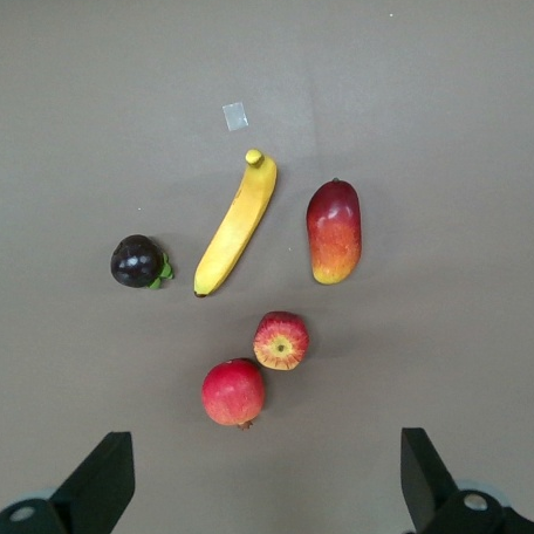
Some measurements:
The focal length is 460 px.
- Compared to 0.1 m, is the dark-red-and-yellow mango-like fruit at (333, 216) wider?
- no
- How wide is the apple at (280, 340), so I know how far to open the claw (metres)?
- approximately 0.060 m
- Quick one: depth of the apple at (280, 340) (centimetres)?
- approximately 52.8 cm
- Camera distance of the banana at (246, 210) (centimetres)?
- approximately 53.0 cm
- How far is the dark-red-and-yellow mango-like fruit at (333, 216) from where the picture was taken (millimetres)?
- approximately 507 mm
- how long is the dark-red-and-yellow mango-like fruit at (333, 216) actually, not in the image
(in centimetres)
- approximately 11.8 cm
